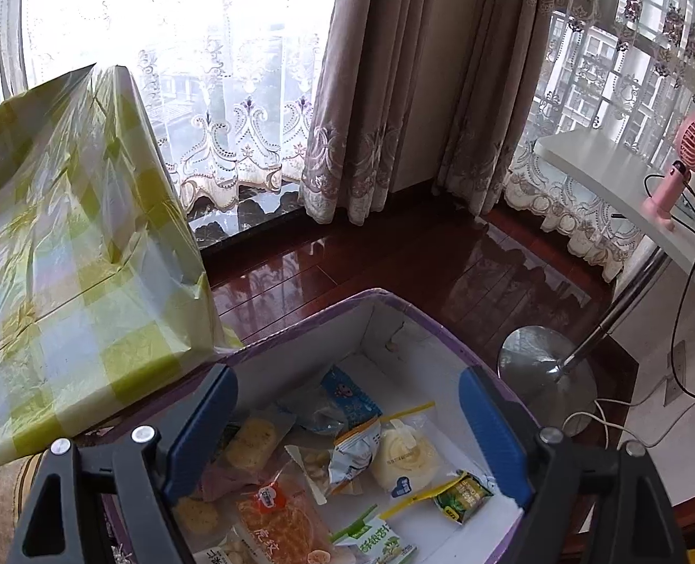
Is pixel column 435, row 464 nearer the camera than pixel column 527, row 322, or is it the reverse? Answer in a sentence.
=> The nearer one is pixel column 435, row 464.
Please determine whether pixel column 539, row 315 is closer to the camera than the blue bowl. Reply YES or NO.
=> I can't answer that: there isn't a blue bowl in the photo.
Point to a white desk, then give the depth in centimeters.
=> column 608, row 175, 37 cm
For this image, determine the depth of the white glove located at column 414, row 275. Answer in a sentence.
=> I can't see the white glove here.
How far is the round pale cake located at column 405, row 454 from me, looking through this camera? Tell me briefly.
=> 27 cm.
